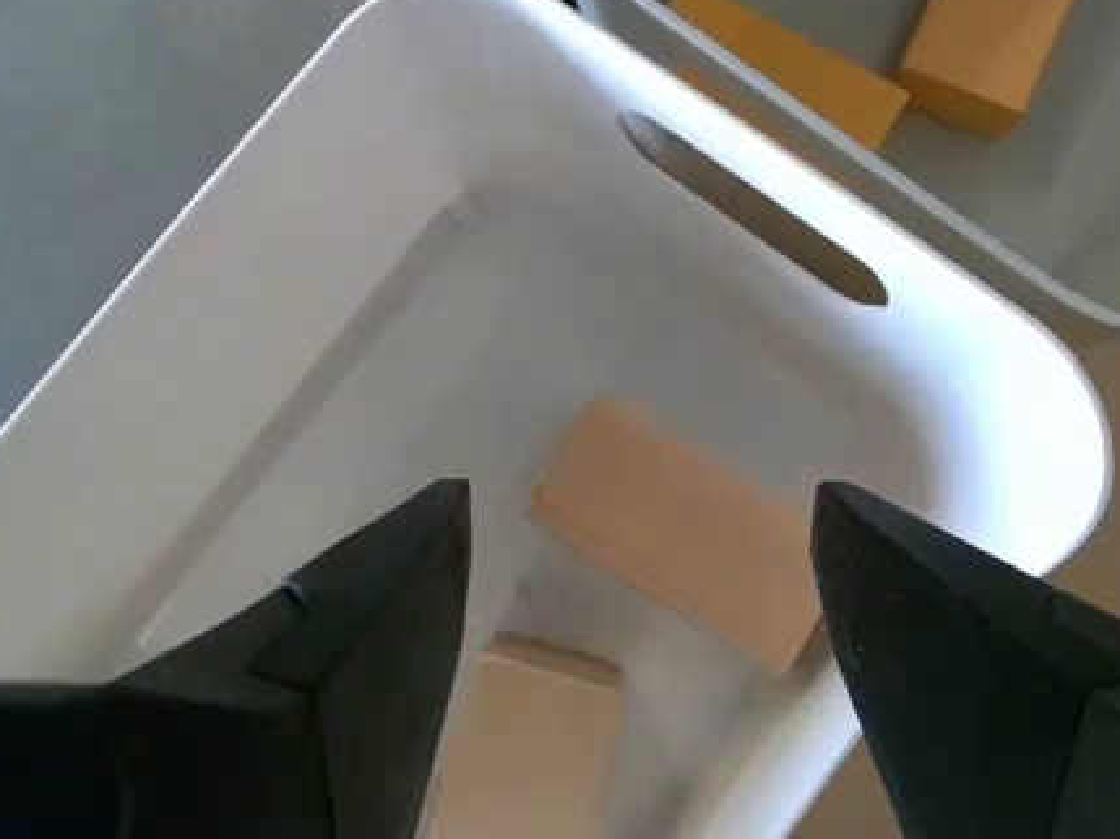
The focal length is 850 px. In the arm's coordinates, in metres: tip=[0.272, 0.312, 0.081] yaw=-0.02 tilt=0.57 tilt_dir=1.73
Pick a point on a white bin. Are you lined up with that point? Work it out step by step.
White bin: pixel (436, 269)
Where the gripper would land: (666, 538)
Gap right in the image ≈ -0.056 m
Gap up in the image ≈ 0.067 m
Image right, in the arm's axes = (cos(yaw), sin(yaw)) = (cos(-0.02), sin(-0.02)) = (1.000, -0.020)
Image up, in the arm's axes = (-sin(yaw), cos(yaw)) = (0.020, 1.000)
Move = gap right × image right + gap up × image up = -0.056 × (1.000, -0.020) + 0.067 × (0.020, 1.000) = (-0.055, 0.068) m
New position = tip + move = (0.272, 0.312) + (-0.055, 0.068) = (0.217, 0.380) m
Distance to move = √((-0.055)² + 0.068²) = 0.087 m
Lined up (within 0.02 m)? 0.087 ≥ 0.02, so no
